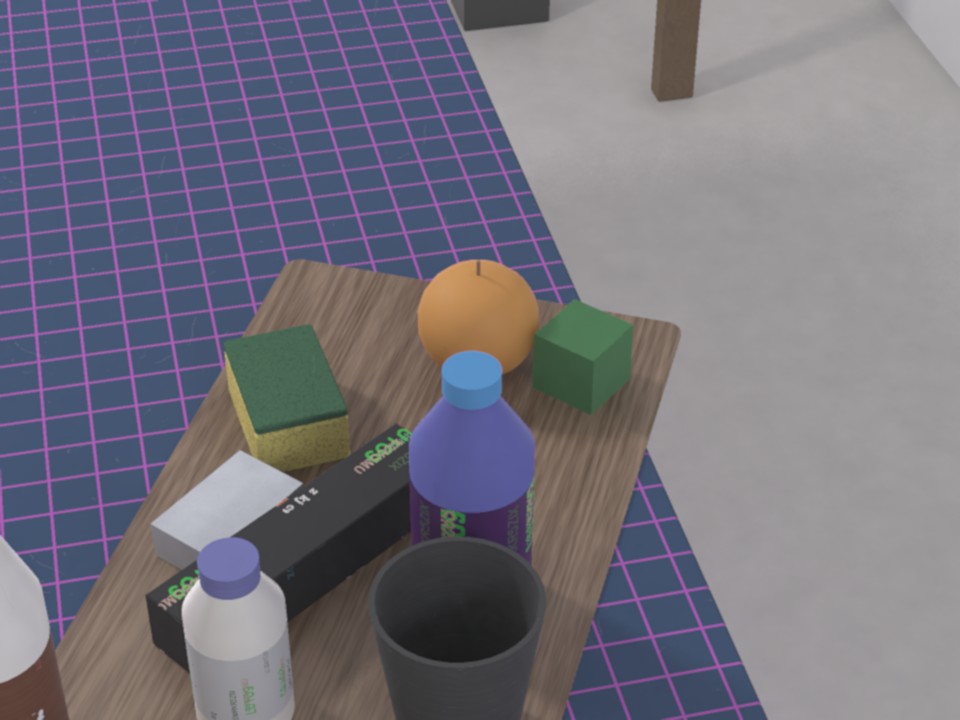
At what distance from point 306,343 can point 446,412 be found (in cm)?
23.1

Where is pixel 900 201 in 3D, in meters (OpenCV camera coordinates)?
(0.668, -0.252, 3.001)

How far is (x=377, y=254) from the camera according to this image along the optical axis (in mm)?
1302

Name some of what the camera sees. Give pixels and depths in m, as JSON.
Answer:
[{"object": "sponge", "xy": [287, 398], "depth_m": 1.122}, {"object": "block", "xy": [582, 356], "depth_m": 1.147}]

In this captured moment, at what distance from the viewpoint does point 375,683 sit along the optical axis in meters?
1.005

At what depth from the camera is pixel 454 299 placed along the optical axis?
115.6 cm

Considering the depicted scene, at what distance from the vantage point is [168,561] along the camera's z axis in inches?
42.24

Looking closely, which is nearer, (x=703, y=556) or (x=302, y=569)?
(x=302, y=569)

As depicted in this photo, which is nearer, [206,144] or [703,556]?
[206,144]

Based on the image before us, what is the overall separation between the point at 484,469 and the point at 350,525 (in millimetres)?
121

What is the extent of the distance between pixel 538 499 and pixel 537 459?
0.035m

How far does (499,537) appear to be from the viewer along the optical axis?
978 millimetres

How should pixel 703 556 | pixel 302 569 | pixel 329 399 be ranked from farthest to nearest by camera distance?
pixel 703 556
pixel 329 399
pixel 302 569

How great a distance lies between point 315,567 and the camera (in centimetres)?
103.3

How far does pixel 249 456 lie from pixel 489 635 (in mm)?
210

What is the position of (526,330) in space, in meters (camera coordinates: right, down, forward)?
(0.029, -0.018, 1.165)

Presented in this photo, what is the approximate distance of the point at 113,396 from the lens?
118.6cm

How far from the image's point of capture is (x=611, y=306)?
9.156 feet
